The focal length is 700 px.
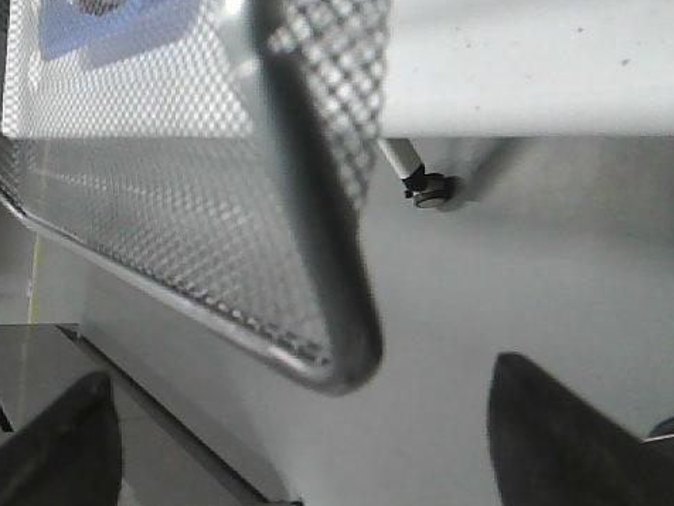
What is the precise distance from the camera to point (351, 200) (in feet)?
0.58

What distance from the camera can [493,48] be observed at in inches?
7.87

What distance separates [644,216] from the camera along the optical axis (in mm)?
975

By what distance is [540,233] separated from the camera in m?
1.11

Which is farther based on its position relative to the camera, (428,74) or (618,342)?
(618,342)

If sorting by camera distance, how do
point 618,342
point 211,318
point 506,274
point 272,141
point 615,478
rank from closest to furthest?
point 615,478 → point 211,318 → point 272,141 → point 618,342 → point 506,274

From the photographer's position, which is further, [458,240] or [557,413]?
[458,240]

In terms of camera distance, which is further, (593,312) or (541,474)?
(593,312)

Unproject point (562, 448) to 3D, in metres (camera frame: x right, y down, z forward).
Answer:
(0.028, 0.024, 0.090)

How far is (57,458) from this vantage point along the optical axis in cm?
8.7

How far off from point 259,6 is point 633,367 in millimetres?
904

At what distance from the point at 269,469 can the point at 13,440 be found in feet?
4.46

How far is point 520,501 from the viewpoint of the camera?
0.345 feet

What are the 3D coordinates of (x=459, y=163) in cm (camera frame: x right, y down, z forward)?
(21.8, -15.9, 125.4)

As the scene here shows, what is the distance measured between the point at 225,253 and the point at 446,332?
1064 mm

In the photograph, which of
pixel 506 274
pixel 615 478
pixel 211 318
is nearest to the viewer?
pixel 615 478

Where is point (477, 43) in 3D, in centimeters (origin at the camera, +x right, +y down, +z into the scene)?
(4.1, -6.1, 20.5)

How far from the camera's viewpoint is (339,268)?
0.382 ft

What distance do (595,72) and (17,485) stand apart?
15.6 cm

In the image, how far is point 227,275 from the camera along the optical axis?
0.19m

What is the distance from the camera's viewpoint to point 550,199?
3.611ft

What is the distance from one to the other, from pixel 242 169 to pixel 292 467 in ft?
4.03

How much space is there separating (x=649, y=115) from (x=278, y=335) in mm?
110
